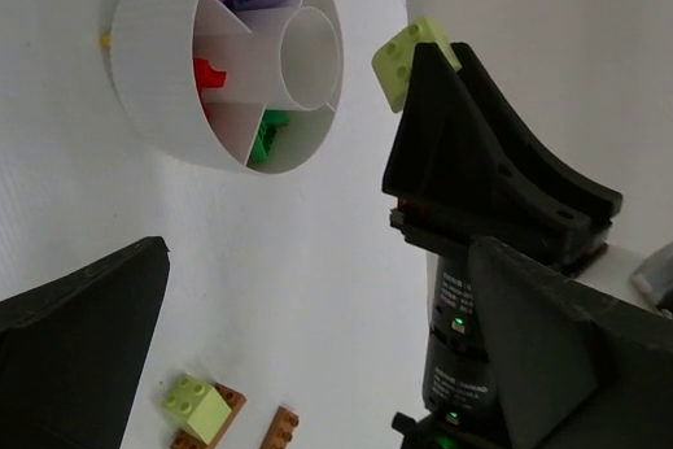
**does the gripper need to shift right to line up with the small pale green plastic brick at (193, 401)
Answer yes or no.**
no

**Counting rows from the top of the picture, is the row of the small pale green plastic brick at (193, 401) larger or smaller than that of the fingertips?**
larger

